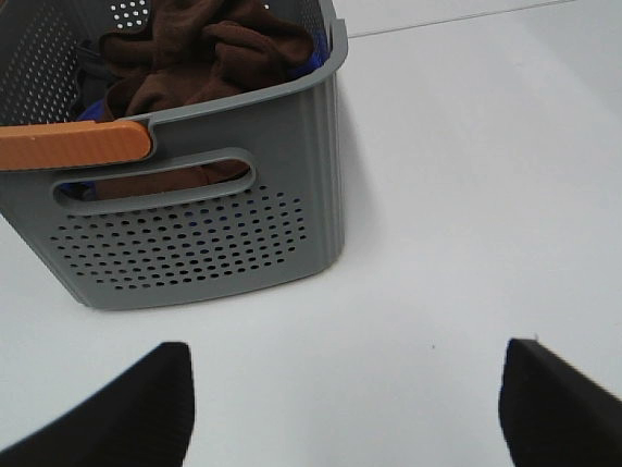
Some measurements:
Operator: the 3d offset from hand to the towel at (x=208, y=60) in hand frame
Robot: left: 4.4 inches, up: 2.0 inches and forward: 14.9 inches
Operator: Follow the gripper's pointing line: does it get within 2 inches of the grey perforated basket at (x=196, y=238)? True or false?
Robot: false
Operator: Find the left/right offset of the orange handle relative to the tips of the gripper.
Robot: left: 5.6 inches
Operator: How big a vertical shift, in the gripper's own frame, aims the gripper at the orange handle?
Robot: up: 0.7 inches
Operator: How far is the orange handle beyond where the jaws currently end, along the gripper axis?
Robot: 7.3 inches
